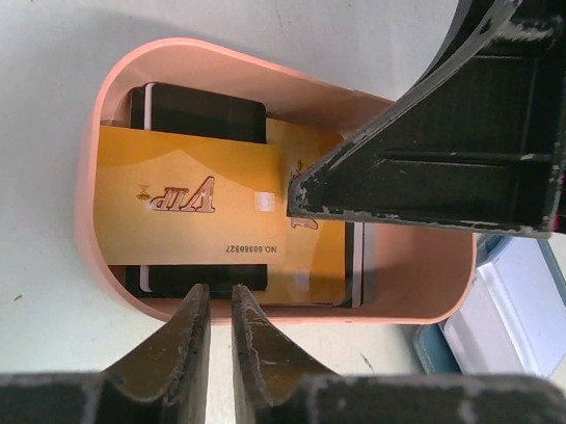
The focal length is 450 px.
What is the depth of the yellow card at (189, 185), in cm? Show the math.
True size ≈ 5.3 cm
Edges: (189, 135), (189, 263)
Apparent size = 263 - 135 = 128 px
Depth = focal length * true size / apparent size = 450 * 5.3 / 128 = 18.6 cm
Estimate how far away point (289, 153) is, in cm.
21.1
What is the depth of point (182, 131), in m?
0.187
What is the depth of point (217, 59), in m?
0.168
